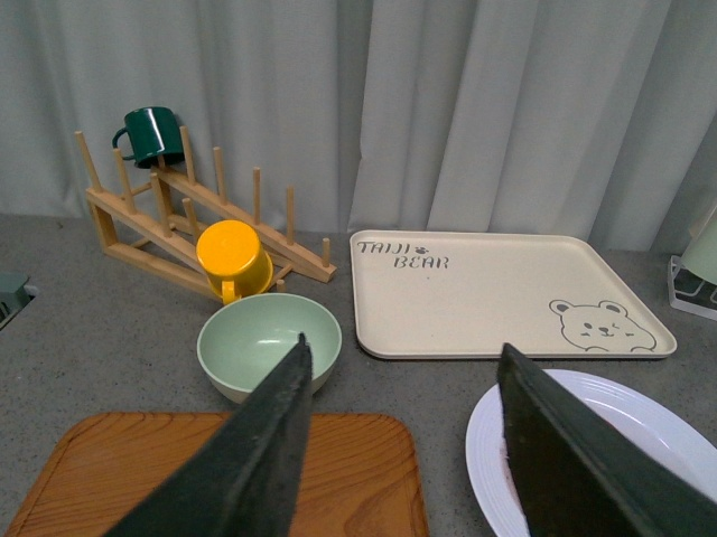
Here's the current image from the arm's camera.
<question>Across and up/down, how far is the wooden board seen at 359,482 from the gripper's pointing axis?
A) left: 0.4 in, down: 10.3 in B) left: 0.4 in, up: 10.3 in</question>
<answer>A</answer>
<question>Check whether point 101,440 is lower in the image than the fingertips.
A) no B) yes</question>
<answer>B</answer>
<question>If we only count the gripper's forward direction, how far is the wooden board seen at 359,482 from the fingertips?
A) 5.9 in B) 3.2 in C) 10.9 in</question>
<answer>A</answer>
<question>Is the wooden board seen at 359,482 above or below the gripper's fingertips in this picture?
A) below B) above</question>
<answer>A</answer>
